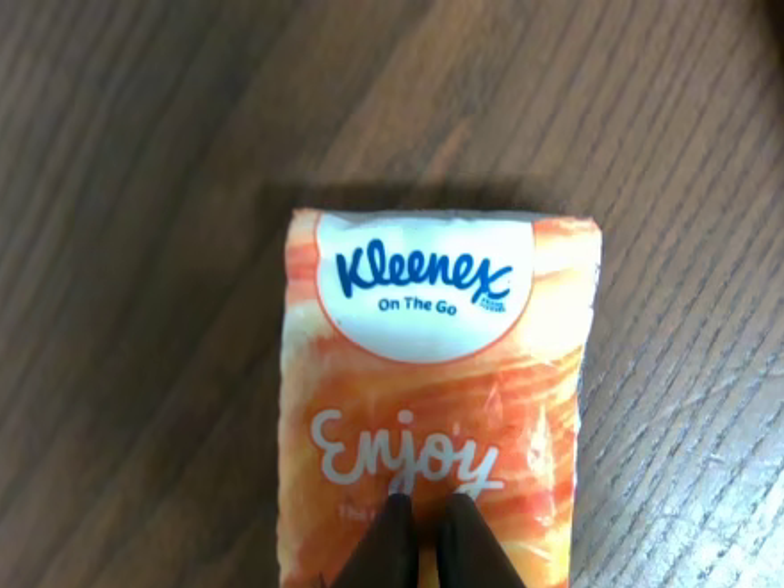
Q1. How long is the white oval label located at (423, 277) at its longest point, in centimetres?
A1. 3.4

Q2. Judging by the image, how wide do you think the white oval label located at (423, 277) is, in centimetres?
A2. 2.3

Q3. What's the distance to the white oval label located at (423, 277) from the camera position, in centimetres?
A3. 9.1

